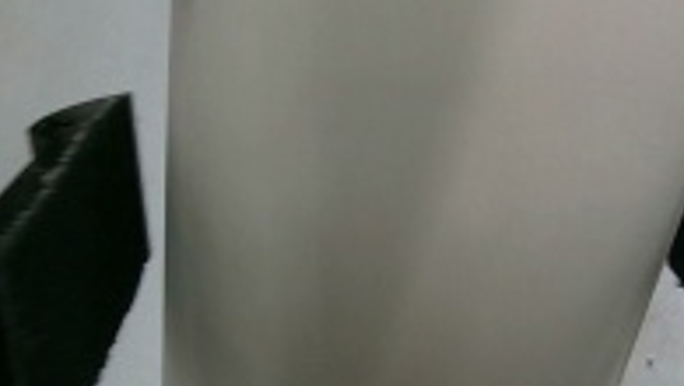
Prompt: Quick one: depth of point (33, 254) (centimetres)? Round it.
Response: Point (33, 254) sits about 7 centimetres away.

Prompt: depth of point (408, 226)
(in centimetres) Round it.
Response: It's 6 centimetres away.

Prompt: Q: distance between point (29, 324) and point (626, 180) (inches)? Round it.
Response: Roughly 2 inches in a straight line.

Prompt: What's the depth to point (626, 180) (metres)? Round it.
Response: Maybe 0.06 metres.

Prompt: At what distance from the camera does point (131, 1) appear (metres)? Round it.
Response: It's about 0.21 metres away.

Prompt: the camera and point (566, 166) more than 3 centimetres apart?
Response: yep

